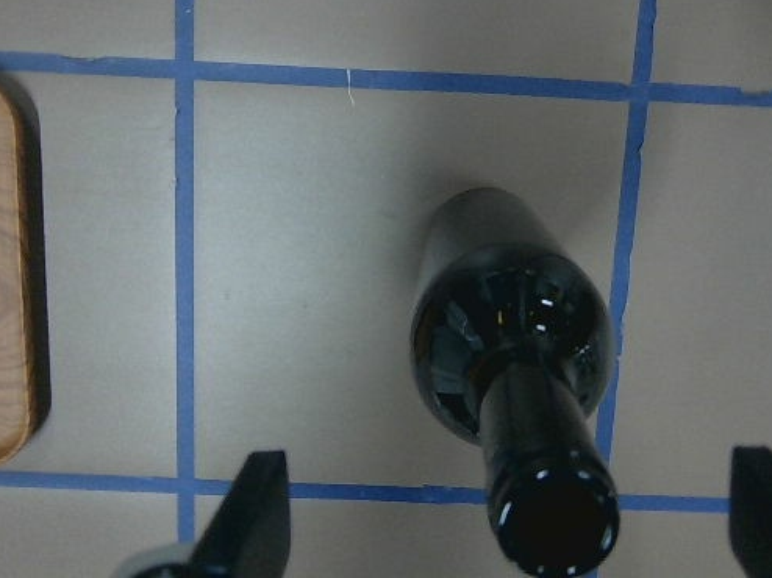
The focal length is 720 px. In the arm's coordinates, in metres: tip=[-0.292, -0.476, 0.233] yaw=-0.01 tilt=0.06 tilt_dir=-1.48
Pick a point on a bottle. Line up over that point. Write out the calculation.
Bottle: at (511, 324)
Going straight down, the gripper lands at: (501, 447)
Offset right in the picture: about 0.008 m
Offset up in the picture: about 0.008 m
Picture right, in the arm's axes = (cos(yaw), sin(yaw)) = (cos(-0.01), sin(-0.01)) = (1.000, -0.010)
Picture up, in the arm's axes = (-sin(yaw), cos(yaw)) = (0.010, 1.000)
Move = offset right * picture right + offset up * picture up = 0.008 * (1.000, -0.010) + 0.008 * (0.010, 1.000) = (0.008, 0.008) m
Target = tip + move = (-0.292, -0.476) + (0.008, 0.008) = (-0.284, -0.468) m
Distance to move = sqrt(0.008^2 + 0.008^2) = 0.011 m
Lined up already (within 0.02 m)? 0.011 < 0.02, so yes
